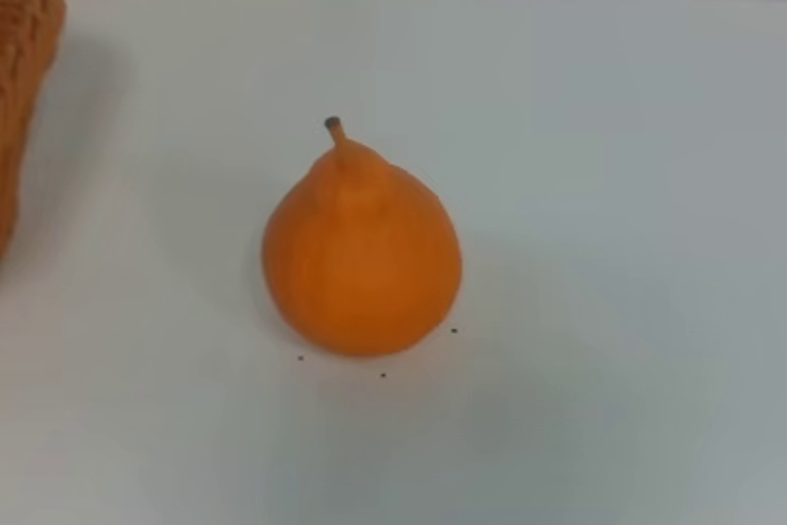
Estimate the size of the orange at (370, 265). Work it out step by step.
Physical span ≈ 8.1 cm
Edge pixels: (282, 199), (443, 321)
Span in pixels = √((443 - 282)² + (321 - 199)²) = 202 px
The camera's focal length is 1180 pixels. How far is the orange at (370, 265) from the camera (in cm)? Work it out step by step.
Depth = focal length · physical span / span in pixels = 1180 · 8.1 / 202 = 47.3 cm
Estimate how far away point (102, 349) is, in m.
0.499
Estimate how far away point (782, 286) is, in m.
0.511
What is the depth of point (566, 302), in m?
0.509
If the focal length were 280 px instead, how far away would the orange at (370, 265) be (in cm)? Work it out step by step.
Depth = focal length · physical span / span in pixels = 280 · 8.1 / 202 = 11.2 cm
